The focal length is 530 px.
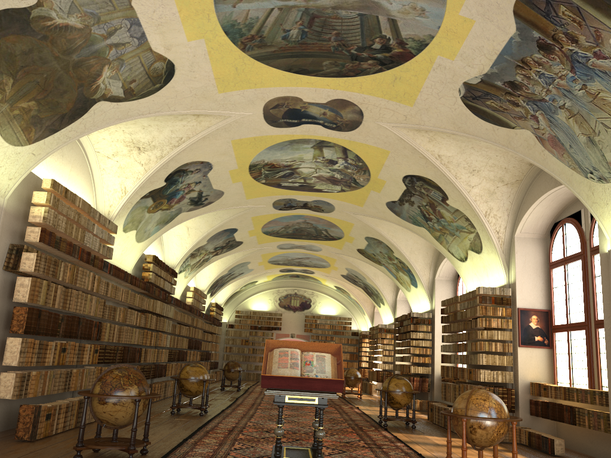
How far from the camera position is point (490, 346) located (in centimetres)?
1356

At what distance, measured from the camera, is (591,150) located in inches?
363

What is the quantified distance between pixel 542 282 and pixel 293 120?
778 centimetres

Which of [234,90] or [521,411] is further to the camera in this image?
[521,411]

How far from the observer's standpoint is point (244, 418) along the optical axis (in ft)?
46.8

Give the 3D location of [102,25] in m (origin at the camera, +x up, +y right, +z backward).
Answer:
(3.36, -3.19, -8.29)

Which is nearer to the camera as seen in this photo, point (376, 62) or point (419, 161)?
point (376, 62)

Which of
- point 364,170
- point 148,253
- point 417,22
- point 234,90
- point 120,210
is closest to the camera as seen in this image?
point 417,22

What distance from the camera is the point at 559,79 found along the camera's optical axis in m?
8.59

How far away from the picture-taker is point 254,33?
9582mm

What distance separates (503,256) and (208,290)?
63.8ft

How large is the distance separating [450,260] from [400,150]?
18.6 feet

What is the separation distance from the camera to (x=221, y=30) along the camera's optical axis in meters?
9.36

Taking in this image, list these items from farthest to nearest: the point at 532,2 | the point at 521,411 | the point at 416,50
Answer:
the point at 521,411 > the point at 416,50 > the point at 532,2

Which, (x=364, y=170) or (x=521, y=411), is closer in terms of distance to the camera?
(x=521, y=411)

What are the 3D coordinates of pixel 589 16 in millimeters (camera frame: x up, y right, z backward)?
(3075, 3926, -7304)

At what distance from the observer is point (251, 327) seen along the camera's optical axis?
1495 inches

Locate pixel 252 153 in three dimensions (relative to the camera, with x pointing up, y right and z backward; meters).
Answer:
(2.45, -1.52, -15.08)

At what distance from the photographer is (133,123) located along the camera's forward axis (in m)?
12.4

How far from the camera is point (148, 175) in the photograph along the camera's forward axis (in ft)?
45.3

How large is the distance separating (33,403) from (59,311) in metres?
2.08

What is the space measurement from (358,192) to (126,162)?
772cm

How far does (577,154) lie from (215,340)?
91.6 feet
